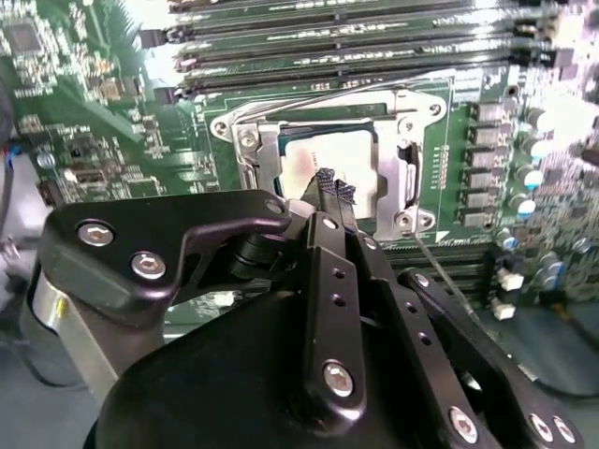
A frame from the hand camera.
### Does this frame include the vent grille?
no

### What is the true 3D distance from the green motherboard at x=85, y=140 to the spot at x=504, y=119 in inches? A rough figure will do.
7 inches

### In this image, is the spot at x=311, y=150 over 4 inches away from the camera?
yes

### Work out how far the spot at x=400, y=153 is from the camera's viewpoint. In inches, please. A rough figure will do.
7 inches

